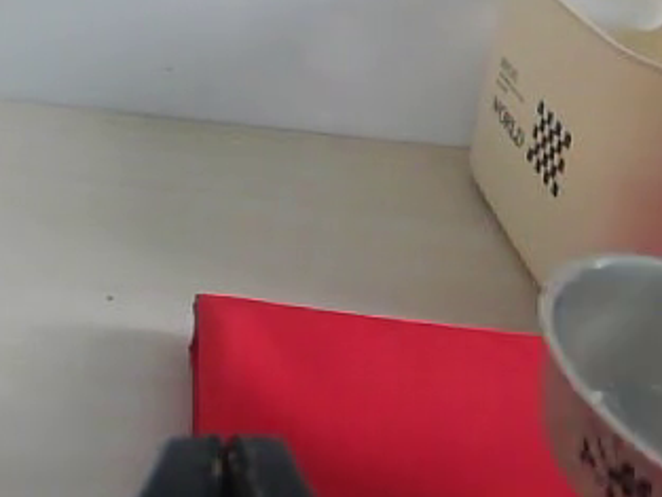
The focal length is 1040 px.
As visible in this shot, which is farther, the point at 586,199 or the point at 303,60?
the point at 303,60

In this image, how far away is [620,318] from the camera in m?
0.361

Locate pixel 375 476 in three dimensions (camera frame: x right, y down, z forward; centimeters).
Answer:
(1.6, 8.5, 39.5)

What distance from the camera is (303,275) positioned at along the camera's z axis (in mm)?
541

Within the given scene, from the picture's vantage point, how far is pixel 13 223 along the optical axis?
0.535 metres

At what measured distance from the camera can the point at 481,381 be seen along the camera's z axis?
0.451 m

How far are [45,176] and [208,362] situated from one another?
0.214m

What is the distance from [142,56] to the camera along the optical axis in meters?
0.663

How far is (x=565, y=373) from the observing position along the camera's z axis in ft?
0.990

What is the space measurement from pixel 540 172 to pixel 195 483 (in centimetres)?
48.5

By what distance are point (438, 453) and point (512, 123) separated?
255 mm

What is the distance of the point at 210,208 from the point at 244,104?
12.7 centimetres

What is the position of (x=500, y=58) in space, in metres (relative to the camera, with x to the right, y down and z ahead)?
(0.099, -0.113, 0.628)

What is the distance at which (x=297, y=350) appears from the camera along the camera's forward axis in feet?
1.459

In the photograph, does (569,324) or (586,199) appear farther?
(586,199)

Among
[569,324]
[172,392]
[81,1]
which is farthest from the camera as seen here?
[81,1]

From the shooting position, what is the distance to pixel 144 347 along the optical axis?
460mm

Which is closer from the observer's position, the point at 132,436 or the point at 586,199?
the point at 132,436

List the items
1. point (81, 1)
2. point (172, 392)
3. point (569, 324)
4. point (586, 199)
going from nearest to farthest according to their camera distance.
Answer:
point (569, 324), point (172, 392), point (586, 199), point (81, 1)

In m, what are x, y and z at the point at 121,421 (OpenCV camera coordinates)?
(-0.084, 0.070, 0.415)

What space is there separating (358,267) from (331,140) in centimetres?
16.3

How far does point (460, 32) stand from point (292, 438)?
38.2 centimetres

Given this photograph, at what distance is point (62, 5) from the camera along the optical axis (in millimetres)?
641
